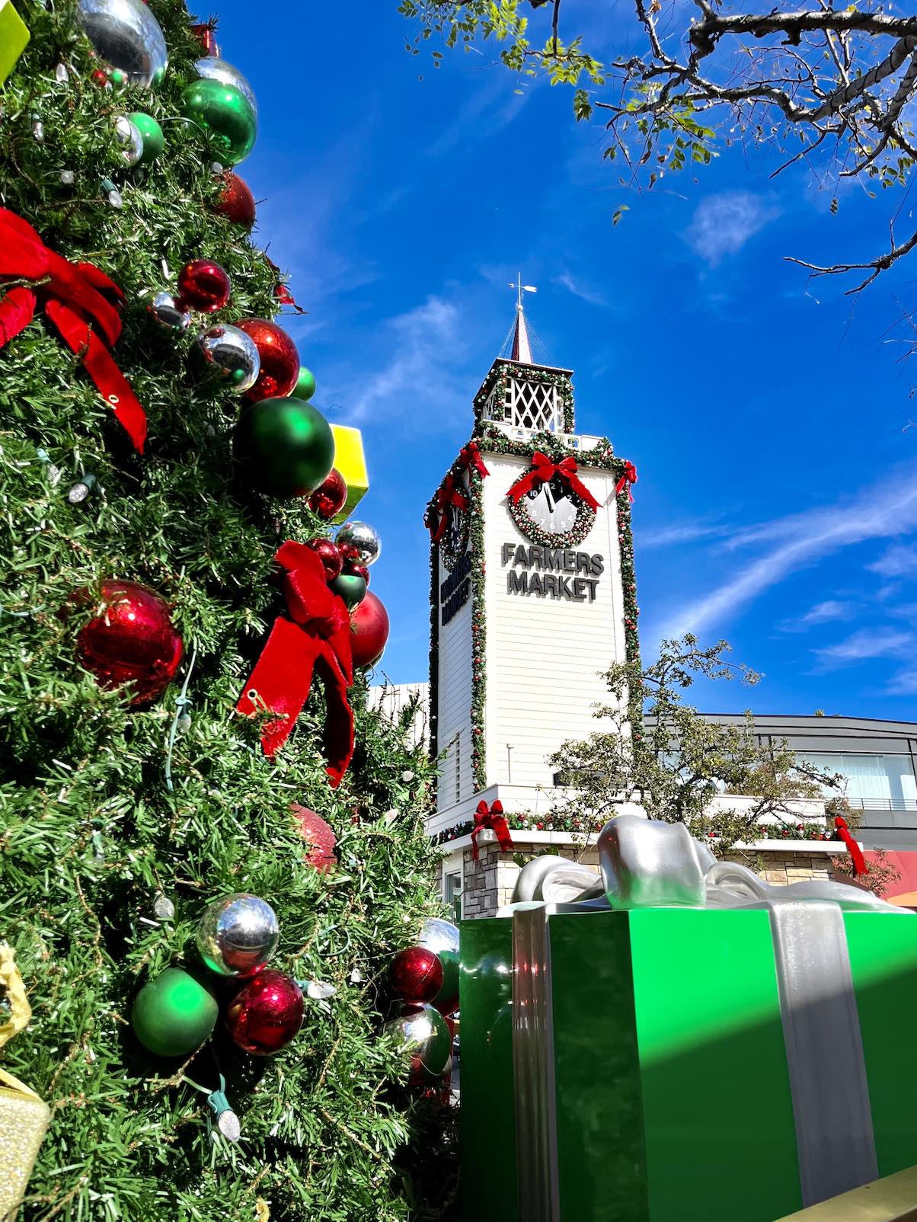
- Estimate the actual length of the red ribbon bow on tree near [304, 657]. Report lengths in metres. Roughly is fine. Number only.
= 0.4
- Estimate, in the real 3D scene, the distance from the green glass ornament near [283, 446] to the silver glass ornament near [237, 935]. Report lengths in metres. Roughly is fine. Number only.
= 0.7
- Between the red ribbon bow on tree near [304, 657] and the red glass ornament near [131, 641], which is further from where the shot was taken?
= red ribbon bow on tree
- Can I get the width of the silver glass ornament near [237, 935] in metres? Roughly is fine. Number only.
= 0.1
